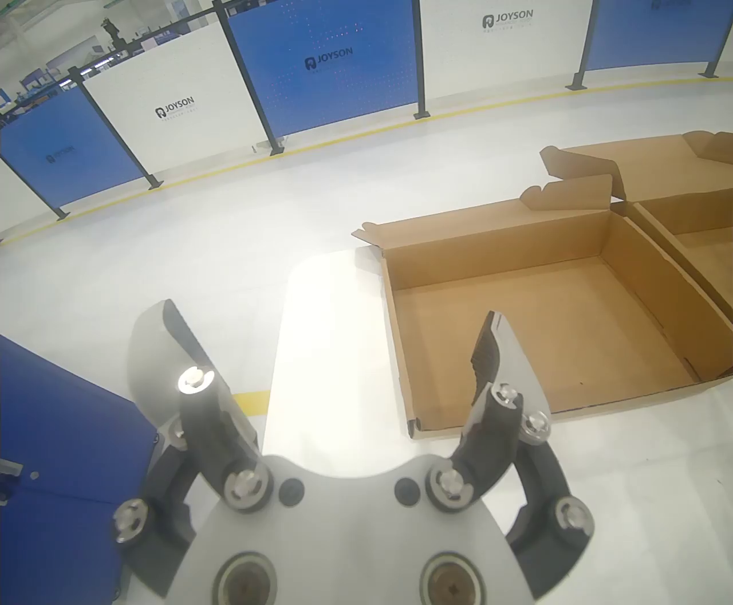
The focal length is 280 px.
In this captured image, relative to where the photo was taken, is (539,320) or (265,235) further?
(265,235)

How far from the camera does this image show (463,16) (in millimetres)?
2012

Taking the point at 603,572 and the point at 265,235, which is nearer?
the point at 603,572

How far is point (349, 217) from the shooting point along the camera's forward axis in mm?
1828

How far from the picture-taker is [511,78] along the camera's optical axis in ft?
7.836

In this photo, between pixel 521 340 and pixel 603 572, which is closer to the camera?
pixel 603 572

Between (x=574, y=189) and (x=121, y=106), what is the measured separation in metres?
3.644

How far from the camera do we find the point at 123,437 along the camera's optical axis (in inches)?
36.16

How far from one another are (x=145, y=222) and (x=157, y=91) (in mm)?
1200

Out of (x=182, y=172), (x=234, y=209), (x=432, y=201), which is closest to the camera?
(x=432, y=201)

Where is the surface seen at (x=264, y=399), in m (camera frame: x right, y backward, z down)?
(-0.384, -1.152, 0.406)

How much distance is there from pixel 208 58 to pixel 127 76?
2.544 feet

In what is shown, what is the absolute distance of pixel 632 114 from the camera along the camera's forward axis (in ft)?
6.474

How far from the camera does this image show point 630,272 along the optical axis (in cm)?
32.7

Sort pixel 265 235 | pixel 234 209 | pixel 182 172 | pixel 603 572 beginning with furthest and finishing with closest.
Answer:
pixel 182 172 > pixel 234 209 > pixel 265 235 > pixel 603 572

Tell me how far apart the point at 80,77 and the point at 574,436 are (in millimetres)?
3983

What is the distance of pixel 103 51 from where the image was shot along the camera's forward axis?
2213mm

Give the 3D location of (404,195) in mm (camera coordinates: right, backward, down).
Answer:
(338, -1867, -741)

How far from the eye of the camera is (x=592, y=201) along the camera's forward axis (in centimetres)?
35.3

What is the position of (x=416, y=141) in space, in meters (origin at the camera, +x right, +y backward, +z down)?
(0.529, -2.351, -1.413)

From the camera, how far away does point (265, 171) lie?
8.445 feet

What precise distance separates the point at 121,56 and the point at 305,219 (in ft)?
7.838

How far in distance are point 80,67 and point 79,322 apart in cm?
243.4
